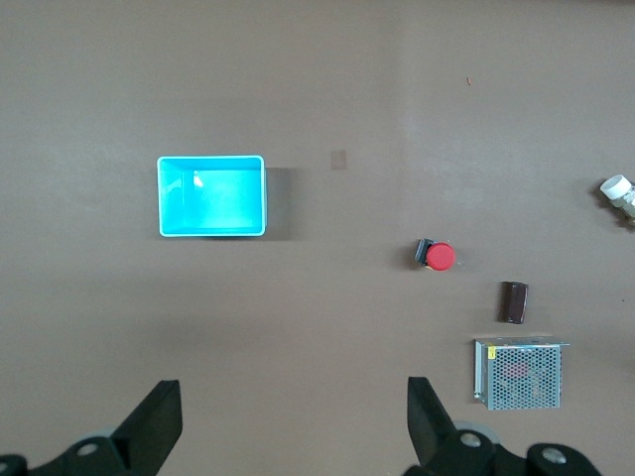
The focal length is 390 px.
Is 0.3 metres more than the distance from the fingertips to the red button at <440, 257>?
no
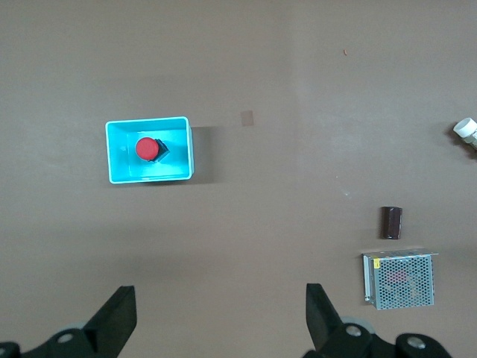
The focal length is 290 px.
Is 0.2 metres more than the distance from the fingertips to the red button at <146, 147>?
no
